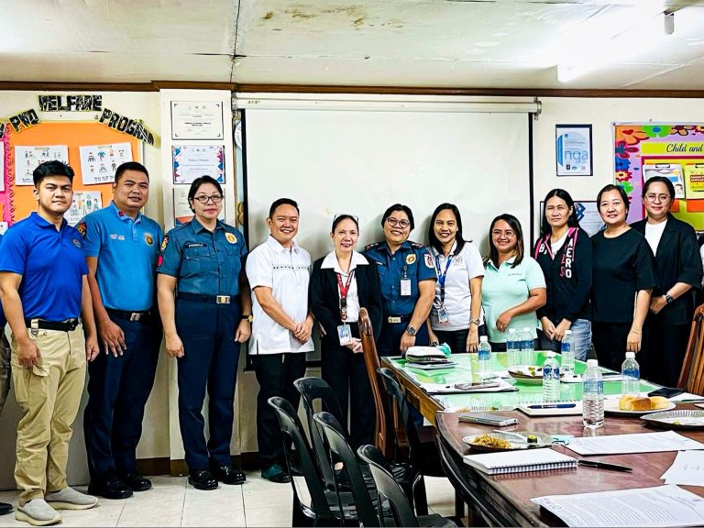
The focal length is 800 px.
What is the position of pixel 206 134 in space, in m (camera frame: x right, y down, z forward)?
(-0.96, -0.86, 5.33)

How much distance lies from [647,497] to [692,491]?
0.48ft

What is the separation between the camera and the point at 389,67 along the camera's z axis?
501 centimetres

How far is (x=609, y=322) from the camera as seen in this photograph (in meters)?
5.24

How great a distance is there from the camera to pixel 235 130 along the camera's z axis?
5.44 m

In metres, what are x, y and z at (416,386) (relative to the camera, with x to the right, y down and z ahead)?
(0.28, 0.53, 3.48)

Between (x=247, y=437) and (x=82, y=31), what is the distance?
282 centimetres

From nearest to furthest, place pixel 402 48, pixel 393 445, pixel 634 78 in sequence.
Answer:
pixel 393 445
pixel 402 48
pixel 634 78

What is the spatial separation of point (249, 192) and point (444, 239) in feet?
4.47

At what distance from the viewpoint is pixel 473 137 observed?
5705mm

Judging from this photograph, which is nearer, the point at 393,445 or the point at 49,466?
the point at 393,445

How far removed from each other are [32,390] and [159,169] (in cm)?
176

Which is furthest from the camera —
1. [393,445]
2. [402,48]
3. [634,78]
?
[634,78]

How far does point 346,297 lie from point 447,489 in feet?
4.40

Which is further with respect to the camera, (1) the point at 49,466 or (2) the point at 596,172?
(2) the point at 596,172

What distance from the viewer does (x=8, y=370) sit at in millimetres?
4509

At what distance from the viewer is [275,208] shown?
5.22 metres

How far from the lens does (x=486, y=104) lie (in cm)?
570

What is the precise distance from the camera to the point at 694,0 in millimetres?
3681

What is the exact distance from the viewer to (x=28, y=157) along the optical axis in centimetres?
525

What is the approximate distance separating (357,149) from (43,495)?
9.61 ft

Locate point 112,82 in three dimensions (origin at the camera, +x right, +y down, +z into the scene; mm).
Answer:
(-1567, -1185, 5303)

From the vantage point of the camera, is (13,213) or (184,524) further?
(13,213)
